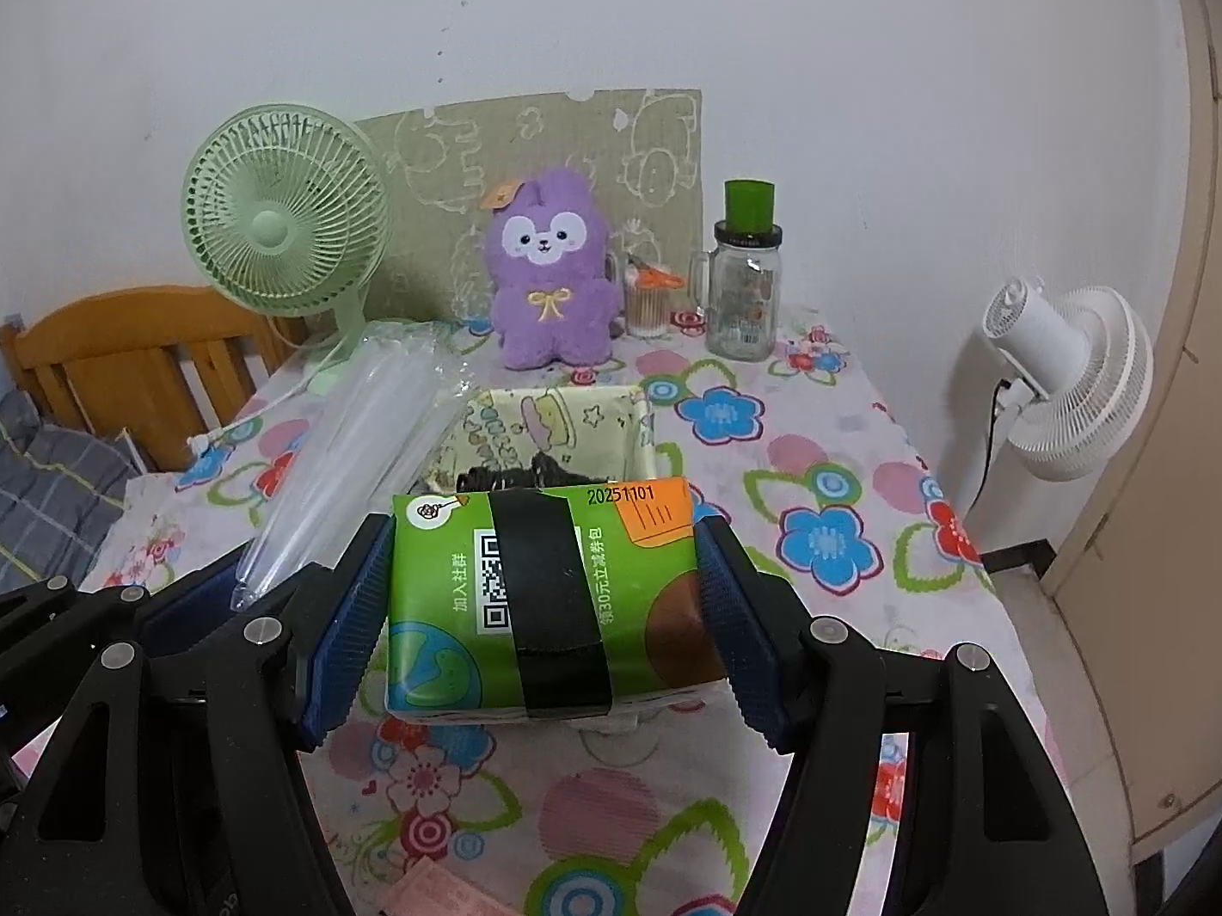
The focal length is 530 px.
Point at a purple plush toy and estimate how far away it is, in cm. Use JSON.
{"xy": [556, 302], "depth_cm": 54.4}
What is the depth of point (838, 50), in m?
0.472
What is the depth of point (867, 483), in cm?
36.8
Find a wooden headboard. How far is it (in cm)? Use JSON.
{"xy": [98, 364], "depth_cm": 76.4}
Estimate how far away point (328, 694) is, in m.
0.068
